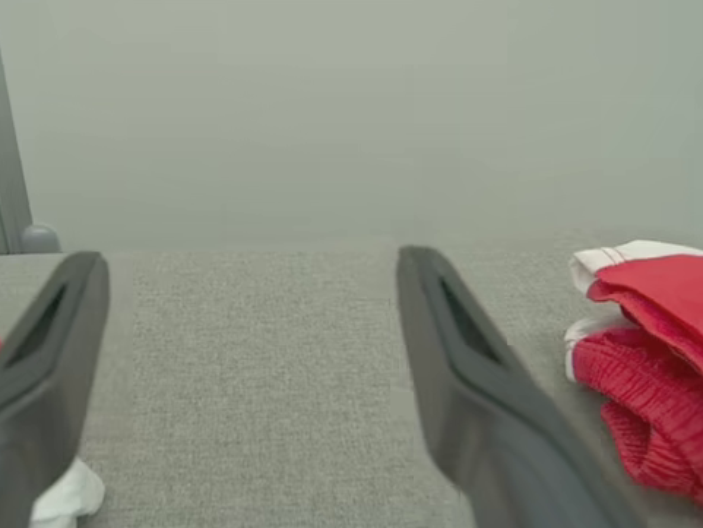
point (x=260, y=19) depth (from camera) ... 69 cm
sensor-to-point (x=626, y=344) distance ... 31 cm
point (x=76, y=313) ↔ point (x=151, y=284) distance ... 33 cm
point (x=76, y=313) distance from viewpoint ... 9 cm
point (x=224, y=35) ↔ point (x=291, y=10) distance ... 7 cm
point (x=224, y=35) depth (from camera) ... 69 cm
point (x=291, y=10) depth from viewpoint ... 69 cm
depth reading for point (x=151, y=284) ... 41 cm
